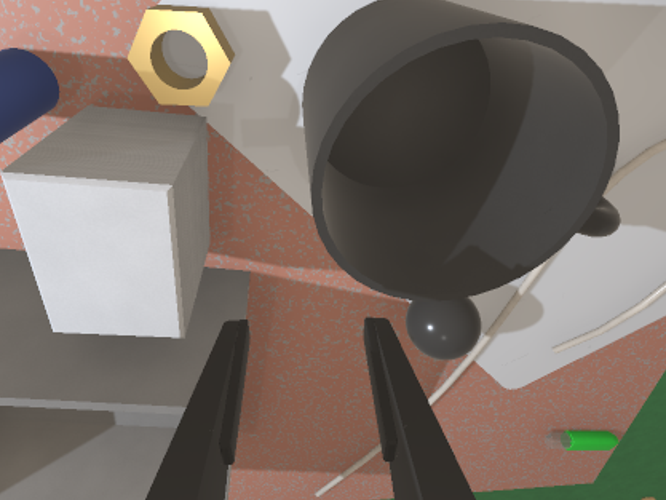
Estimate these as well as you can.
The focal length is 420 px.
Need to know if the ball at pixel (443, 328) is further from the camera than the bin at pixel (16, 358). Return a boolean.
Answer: True
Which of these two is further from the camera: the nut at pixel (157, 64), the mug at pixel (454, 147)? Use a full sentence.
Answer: From the camera's viewpoint, the farther of the nut at pixel (157, 64) and the mug at pixel (454, 147) is the mug.
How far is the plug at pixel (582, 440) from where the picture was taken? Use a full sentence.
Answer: Measured from the camera, the plug at pixel (582, 440) is 34 centimetres away.
